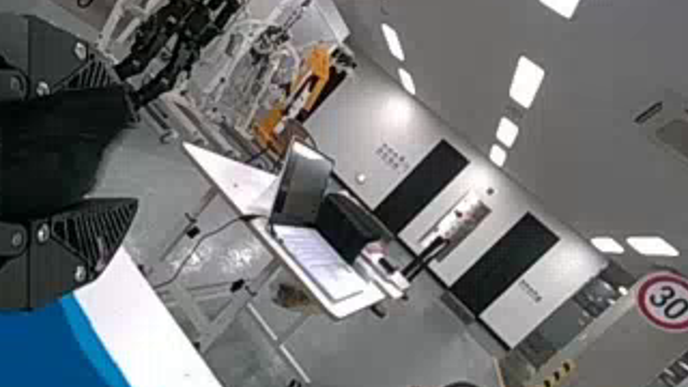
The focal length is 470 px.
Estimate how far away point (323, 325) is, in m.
3.170
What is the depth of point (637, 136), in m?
4.085
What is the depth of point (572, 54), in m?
3.821
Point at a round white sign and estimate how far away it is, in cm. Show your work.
Location: (671, 299)
Opposite edges: (670, 274), (670, 330)
Size in pixels = 330 - 274 = 56 px
Physical size ≈ 44.7 cm
Depth = focal length * physical size / size in pixels = 470 * 44.7 / 56 = 375.2 cm
